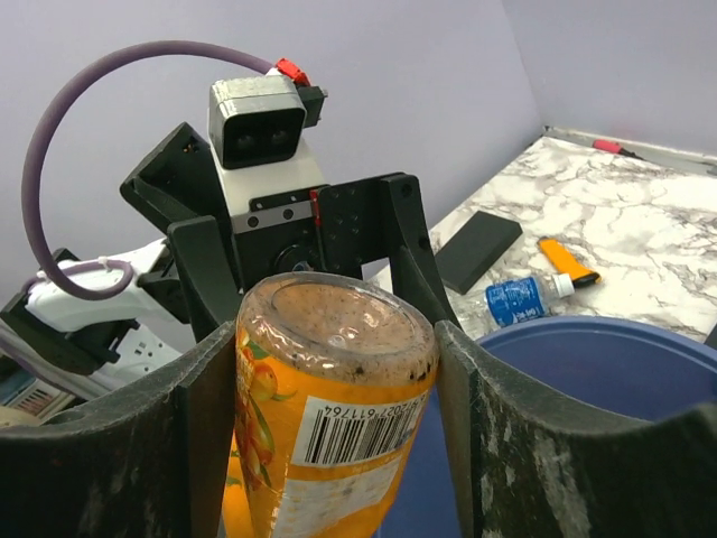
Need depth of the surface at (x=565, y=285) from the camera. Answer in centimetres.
60.6 cm.
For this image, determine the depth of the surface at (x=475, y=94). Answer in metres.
0.875 m.
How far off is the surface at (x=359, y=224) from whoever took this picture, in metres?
0.258 m.
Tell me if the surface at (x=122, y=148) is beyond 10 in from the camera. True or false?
True.
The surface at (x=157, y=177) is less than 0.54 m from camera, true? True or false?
True.
